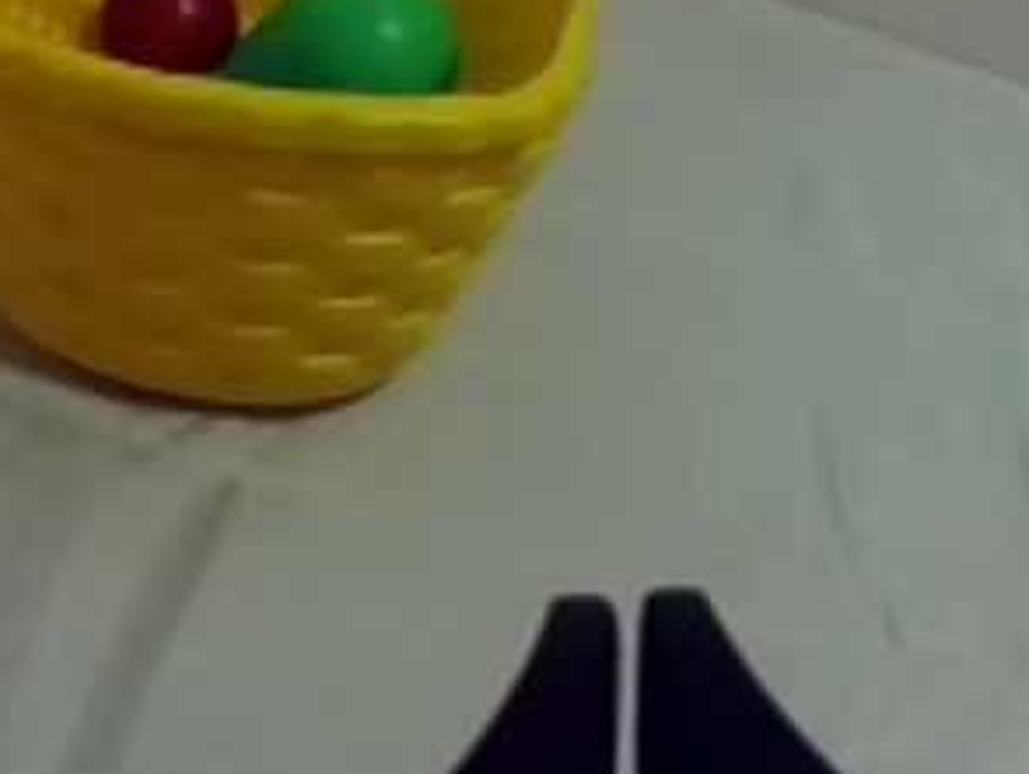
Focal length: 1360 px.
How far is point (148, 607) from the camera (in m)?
0.31
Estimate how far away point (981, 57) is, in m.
0.65
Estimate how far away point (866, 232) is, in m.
0.51
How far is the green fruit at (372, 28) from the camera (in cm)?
44.9
